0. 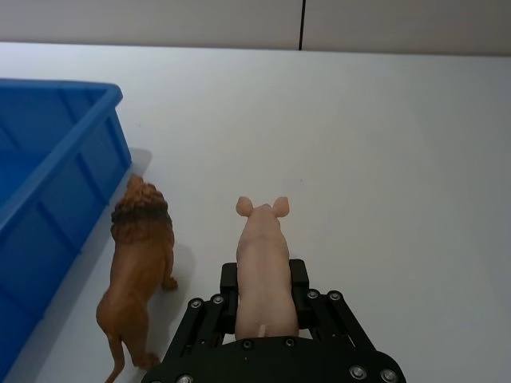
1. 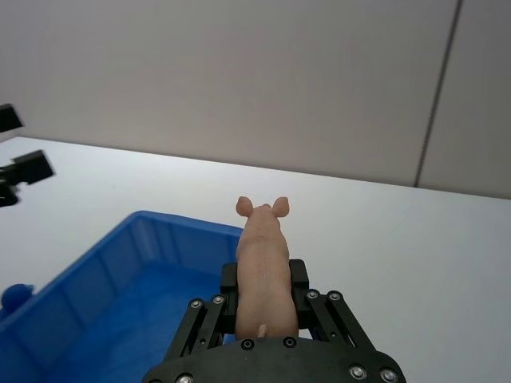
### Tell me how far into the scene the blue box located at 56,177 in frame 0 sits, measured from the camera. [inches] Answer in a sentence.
Measured from the camera, the blue box located at 56,177 in frame 0 is 7.4 in away.

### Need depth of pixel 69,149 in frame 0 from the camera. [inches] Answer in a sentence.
Looking through the camera, pixel 69,149 in frame 0 is about 7.8 in away.

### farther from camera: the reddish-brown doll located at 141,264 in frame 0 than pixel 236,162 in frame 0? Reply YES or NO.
NO

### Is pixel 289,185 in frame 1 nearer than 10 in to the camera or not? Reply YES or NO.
NO

